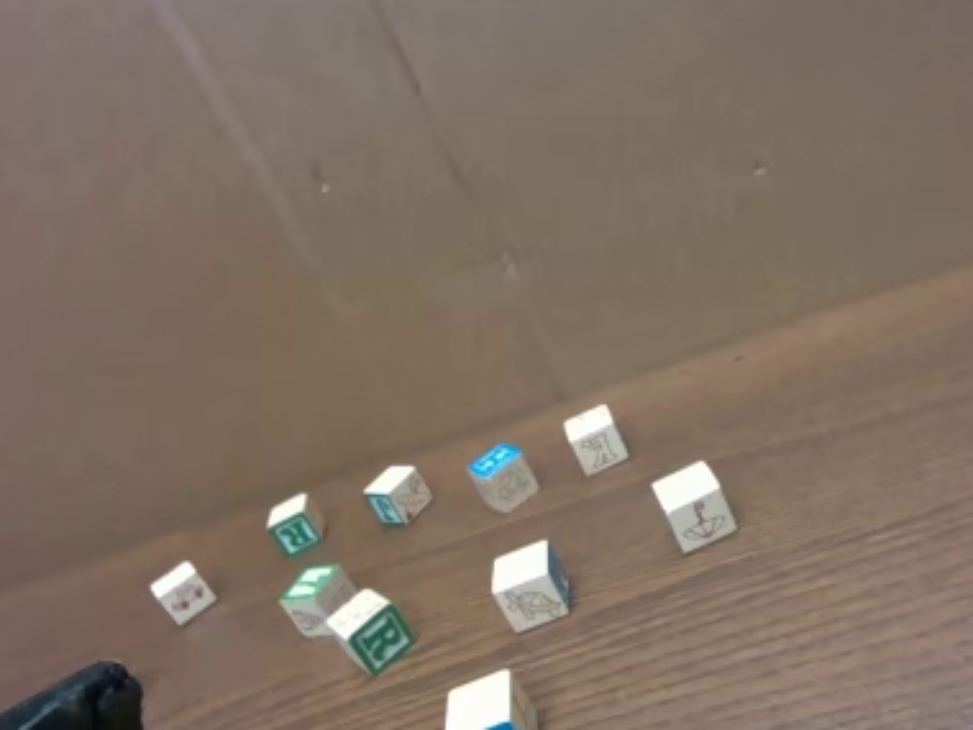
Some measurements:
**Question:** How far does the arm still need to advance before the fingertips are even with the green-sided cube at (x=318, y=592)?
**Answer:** 32 centimeters

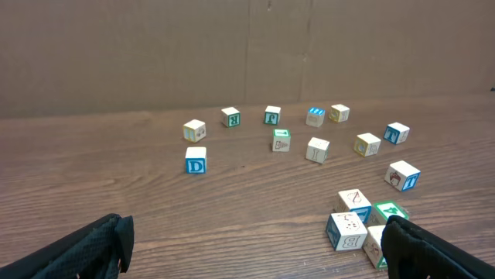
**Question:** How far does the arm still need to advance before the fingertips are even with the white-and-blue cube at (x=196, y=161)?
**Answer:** 26 centimeters

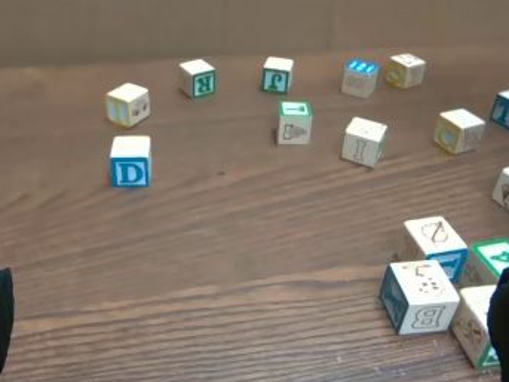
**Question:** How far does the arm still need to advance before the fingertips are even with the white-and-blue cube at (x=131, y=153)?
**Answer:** 26 centimeters

